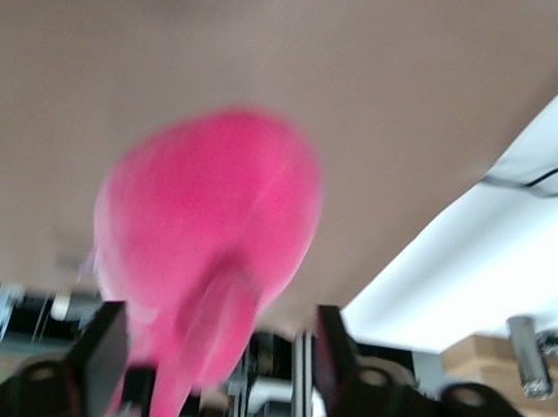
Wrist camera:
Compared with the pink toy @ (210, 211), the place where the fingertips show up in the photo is lower.
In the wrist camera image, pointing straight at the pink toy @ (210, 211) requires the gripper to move up.
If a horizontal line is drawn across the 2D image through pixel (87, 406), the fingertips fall above it.
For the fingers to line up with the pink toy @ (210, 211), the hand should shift 0.5 inches left.
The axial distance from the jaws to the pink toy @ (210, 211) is 4.7 inches.
